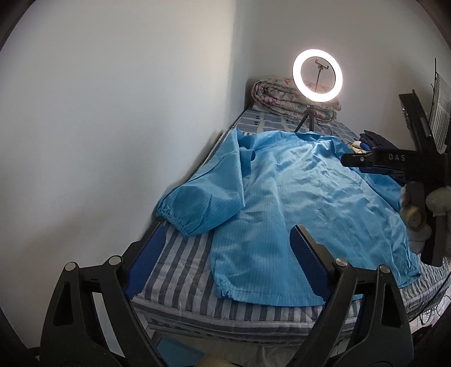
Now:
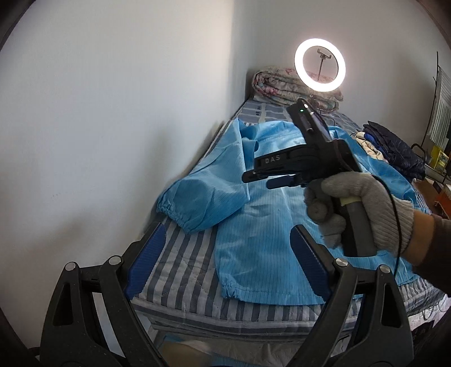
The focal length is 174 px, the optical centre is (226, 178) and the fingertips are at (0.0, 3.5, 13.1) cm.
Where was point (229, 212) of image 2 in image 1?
[225, 217]
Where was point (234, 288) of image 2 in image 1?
[228, 288]
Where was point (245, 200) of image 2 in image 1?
[241, 206]
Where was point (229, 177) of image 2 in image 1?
[226, 185]
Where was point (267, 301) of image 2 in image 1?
[259, 302]
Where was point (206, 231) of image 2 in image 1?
[203, 235]
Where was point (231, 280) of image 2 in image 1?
[225, 280]
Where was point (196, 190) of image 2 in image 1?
[194, 197]
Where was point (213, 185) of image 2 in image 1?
[210, 192]
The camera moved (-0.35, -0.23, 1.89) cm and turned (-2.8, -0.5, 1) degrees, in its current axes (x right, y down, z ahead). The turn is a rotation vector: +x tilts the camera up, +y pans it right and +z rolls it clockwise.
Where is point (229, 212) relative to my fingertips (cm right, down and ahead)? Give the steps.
In image 1: (225, 217)
Lens distortion: small
Without the rotation = (225, 217) rotated by (2.8, 0.5, -1) degrees = (227, 208)
Disparity in y = 208 − 212 = -4 px, too small to triangulate
Depth by eye ≈ 31.8 cm
Right of the camera ≈ 0.7 cm
Down from the camera ≈ 6.2 cm
Offset = (right, down, depth) − fingertips = (0.7, 6.2, 31.8) − (0.0, 3.5, 13.1) = (0.7, 2.7, 18.7) cm
Between the fingers? no
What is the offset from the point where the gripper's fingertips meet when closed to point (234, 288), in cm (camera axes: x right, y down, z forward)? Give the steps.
In image 1: (228, 288)
Lens distortion: too large to triangulate
Depth by eye ≈ 21.1 cm
Right of the camera ≈ 1.2 cm
Down from the camera ≈ 15.5 cm
Offset = (right, down, depth) − fingertips = (1.2, 15.5, 21.1) − (0.0, 3.5, 13.1) = (1.2, 12.0, 8.0) cm
Between the fingers? no
